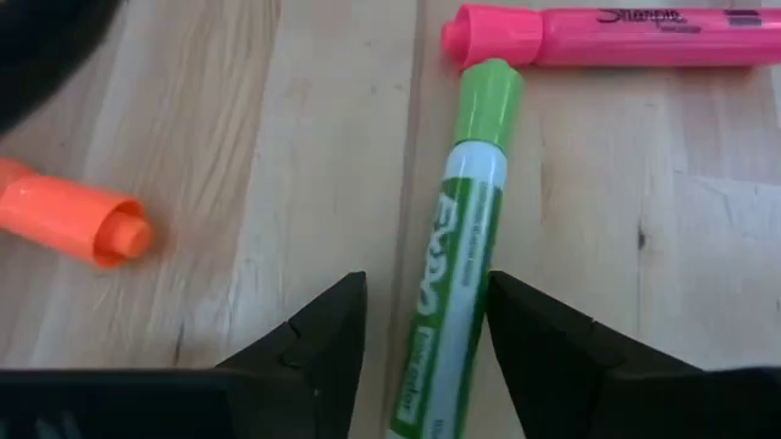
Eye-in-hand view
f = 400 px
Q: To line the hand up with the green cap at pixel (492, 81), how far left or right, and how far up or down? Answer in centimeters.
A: Right 1.4 cm; up 5.5 cm.
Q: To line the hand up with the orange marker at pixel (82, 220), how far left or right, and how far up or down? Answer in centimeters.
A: Left 7.4 cm; up 2.8 cm.
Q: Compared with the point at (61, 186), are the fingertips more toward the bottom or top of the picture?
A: Bottom.
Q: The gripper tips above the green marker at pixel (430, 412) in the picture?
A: Yes.
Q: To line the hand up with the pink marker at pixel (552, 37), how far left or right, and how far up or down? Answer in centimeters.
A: Right 3.0 cm; up 6.6 cm.
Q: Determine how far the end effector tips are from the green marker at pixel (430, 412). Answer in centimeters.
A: About 3.4 cm.
